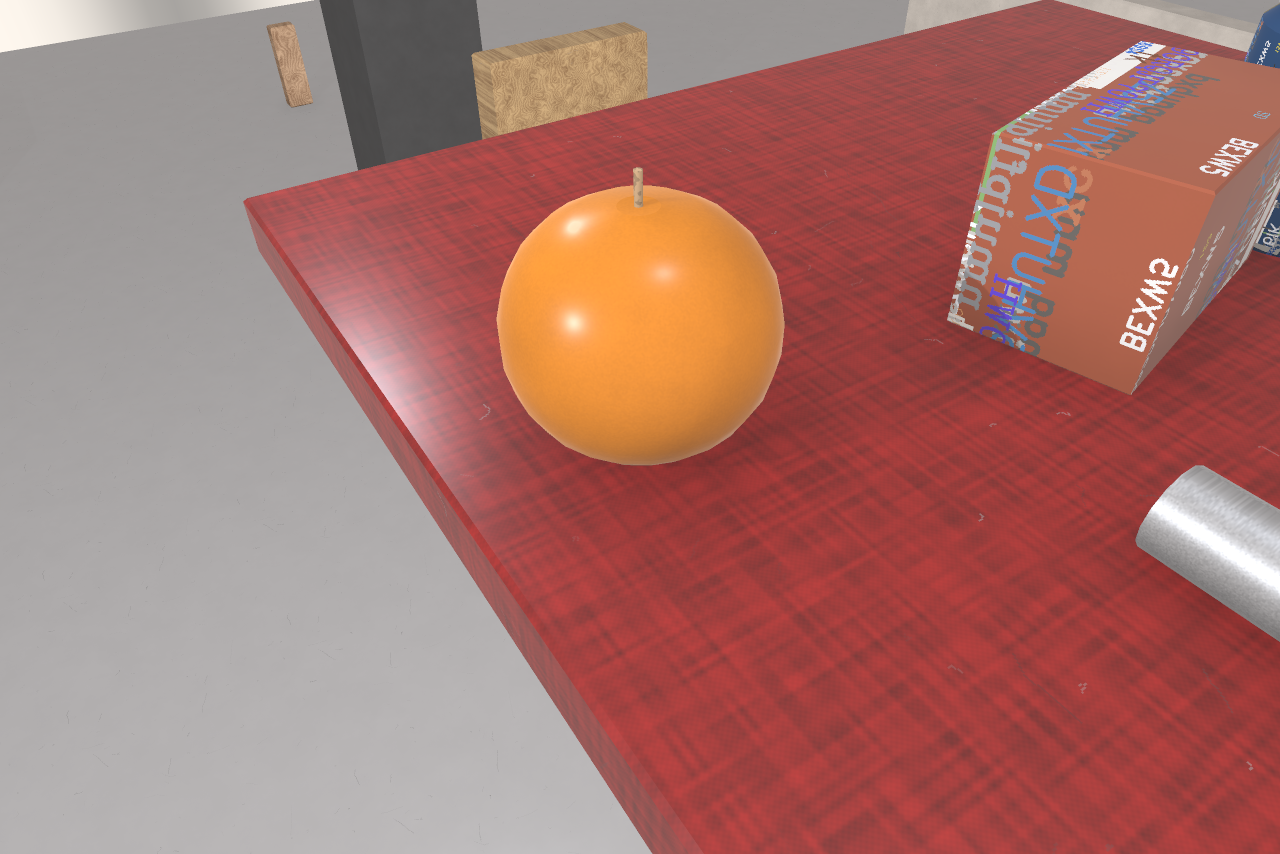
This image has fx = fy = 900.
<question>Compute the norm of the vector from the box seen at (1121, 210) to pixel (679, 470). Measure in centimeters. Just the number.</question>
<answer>16</answer>
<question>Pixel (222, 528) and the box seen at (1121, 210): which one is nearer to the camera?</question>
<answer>box seen at (1121, 210)</answer>
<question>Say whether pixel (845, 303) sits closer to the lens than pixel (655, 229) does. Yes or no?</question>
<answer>no</answer>
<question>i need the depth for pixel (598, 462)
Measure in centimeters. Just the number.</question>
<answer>28</answer>
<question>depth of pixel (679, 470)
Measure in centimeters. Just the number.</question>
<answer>27</answer>
